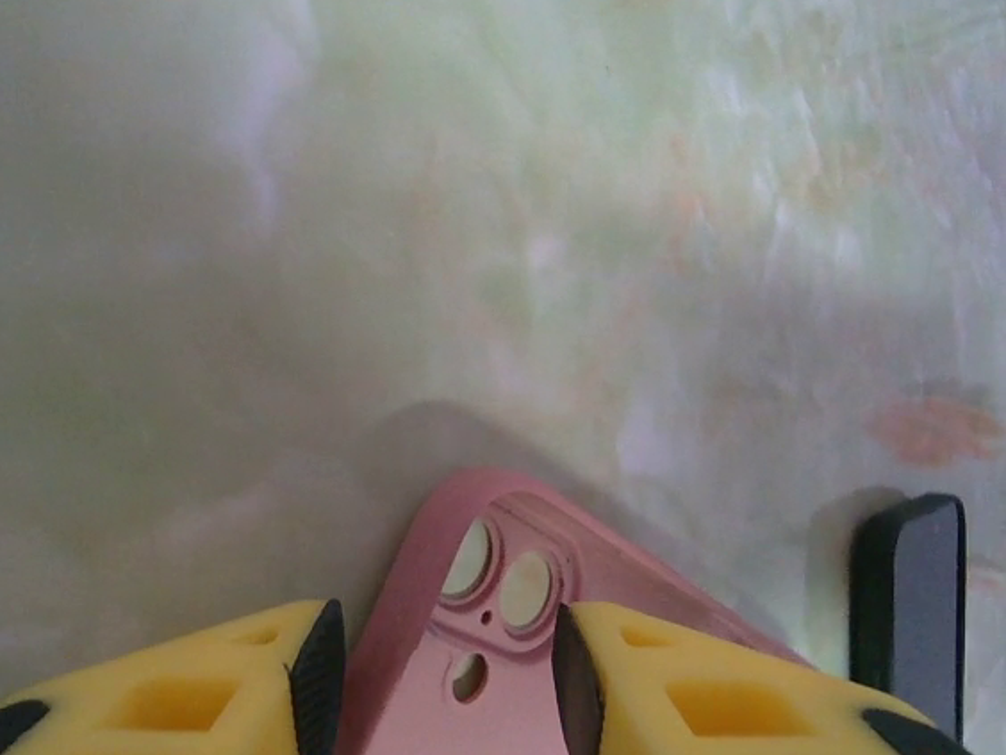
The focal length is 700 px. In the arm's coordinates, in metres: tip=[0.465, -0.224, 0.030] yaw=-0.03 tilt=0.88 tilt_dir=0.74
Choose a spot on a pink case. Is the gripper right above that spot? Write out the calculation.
Pink case: at (412, 739)
Spot straight below the gripper: (408, 578)
Error right in the picture ≈ 0.004 m
Error up in the picture ≈ -0.026 m
Picture right, in the arm's axes = (cos(yaw), sin(yaw)) = (cos(-0.03), sin(-0.03)) = (1.000, -0.030)
Picture up, in the arm's axes = (-sin(yaw), cos(yaw)) = (0.030, 1.000)
Move = error right · picture right + error up · picture up = 0.004 · (1.000, -0.030) + (-0.026) · (0.030, 1.000) = (0.003, -0.026) m
Target = tip + move = (0.465, -0.224) + (0.003, -0.026) = (0.468, -0.250) m
Distance to move = √(0.003² + (-0.026)²) = 0.026 m
Lined up (within 0.02 m)? 0.026 ≥ 0.02, so no
